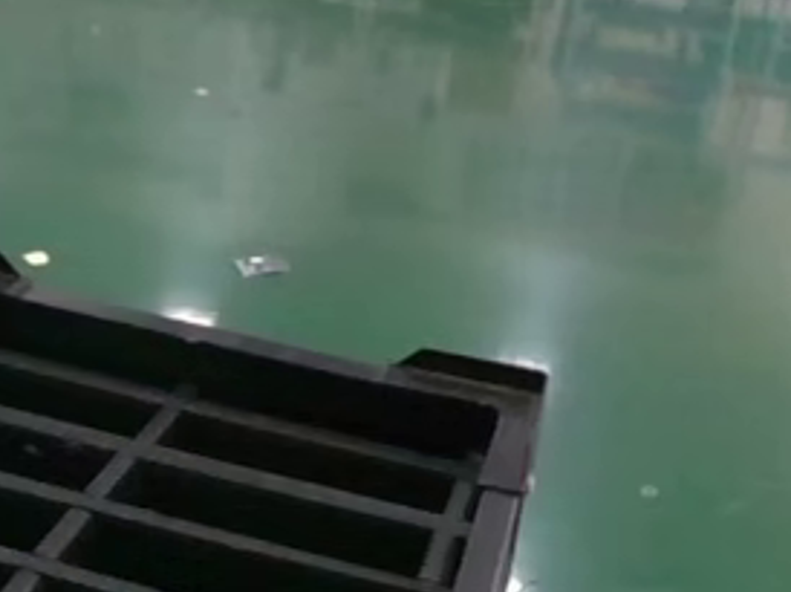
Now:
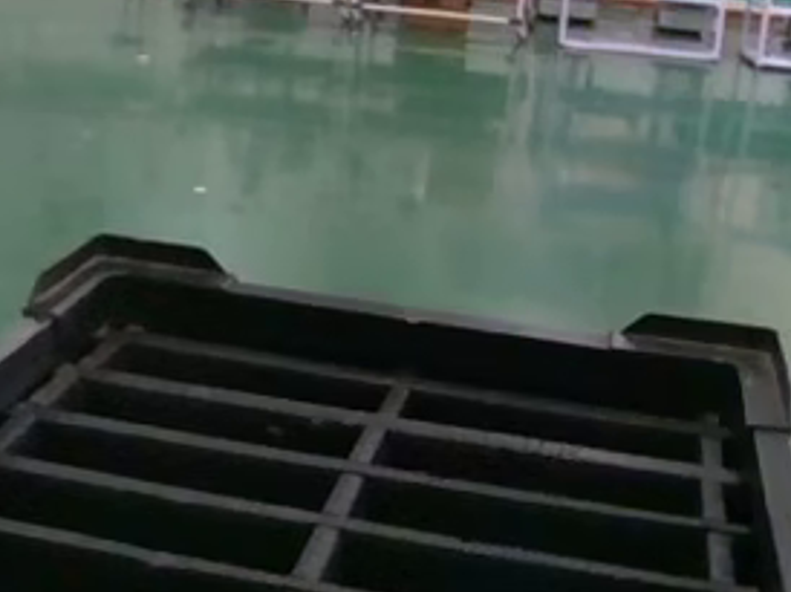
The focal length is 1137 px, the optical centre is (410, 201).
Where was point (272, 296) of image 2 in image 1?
[61, 305]
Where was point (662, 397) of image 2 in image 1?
[428, 434]
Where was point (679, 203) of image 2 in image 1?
[688, 127]
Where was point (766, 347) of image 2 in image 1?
[536, 390]
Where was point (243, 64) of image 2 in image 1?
out of view
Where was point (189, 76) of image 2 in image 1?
out of view
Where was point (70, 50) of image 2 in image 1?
out of view
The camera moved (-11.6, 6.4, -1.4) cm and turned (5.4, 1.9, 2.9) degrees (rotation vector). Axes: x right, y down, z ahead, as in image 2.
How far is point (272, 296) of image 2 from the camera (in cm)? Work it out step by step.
Same point in image 1: (61, 305)
Lens distortion: small
Without the rotation = (61, 305) rotated by (-5.4, -1.9, -2.9) degrees = (23, 435)
Disparity in x = 23 - 272 = -249 px
Pixels from centre = 23 - 410 = -387 px
Depth = (focal length * move right - pixels from centre * move ahead) / disparity = (1137 * (-11.6) - (-387) * (-1.4)) / (-249) = (-13189.2 - 541.8) / (-249) = -13731 / (-249) = 55.1 cm
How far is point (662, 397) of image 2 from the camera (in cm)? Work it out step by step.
Same point in image 1: (428, 434)
Lens distortion: small
Without the rotation = (428, 434) rotated by (-5.4, -1.9, -2.9) degrees = (405, 548)
Disparity in x = 405 - 662 = -257 px
Pixels from centre = 405 - 410 = -5 px
Depth = (focal length * move right - pixels from centre * move ahead) / disparity = (1137 * (-11.6) - (-5) * (-1.4)) / (-257) = (-13189.2 - 7) / (-257) = -13196.2 / (-257) = 51.3 cm
